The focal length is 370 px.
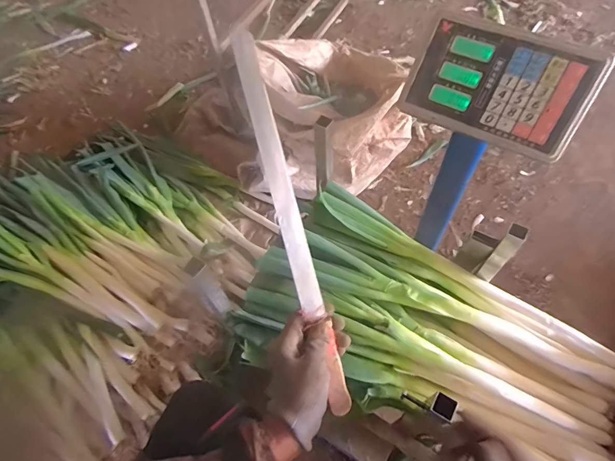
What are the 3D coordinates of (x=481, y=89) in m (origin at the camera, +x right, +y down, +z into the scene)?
(0.252, -0.204, 0.538)

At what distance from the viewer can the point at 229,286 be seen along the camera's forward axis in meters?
1.015

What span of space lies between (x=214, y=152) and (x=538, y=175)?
1.078 metres

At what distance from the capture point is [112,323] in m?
0.853

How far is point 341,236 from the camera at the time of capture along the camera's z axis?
669 mm

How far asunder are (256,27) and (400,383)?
172.8cm

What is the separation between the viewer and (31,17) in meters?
1.783

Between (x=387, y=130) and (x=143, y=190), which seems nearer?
(x=387, y=130)

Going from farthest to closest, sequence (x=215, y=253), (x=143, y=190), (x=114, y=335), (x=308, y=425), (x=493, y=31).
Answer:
(x=143, y=190) → (x=215, y=253) → (x=114, y=335) → (x=493, y=31) → (x=308, y=425)

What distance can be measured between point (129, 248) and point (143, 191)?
223 millimetres

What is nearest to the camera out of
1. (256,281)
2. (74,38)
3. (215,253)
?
(256,281)

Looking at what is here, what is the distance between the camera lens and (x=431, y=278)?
66.8cm

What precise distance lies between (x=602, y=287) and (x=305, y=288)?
101.4 centimetres

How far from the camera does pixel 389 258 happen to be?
26.34 inches

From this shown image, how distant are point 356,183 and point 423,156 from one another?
31.4cm

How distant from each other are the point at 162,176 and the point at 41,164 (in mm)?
344

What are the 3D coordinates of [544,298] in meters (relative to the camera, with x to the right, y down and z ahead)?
(0.643, 0.185, 1.013)

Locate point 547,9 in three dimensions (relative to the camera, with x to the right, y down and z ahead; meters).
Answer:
(1.085, -0.998, 1.684)

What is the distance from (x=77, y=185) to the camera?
1.094m

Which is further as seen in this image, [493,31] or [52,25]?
[52,25]

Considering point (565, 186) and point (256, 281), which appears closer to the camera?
point (256, 281)

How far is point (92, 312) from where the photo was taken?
0.856 meters

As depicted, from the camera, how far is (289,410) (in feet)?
1.271
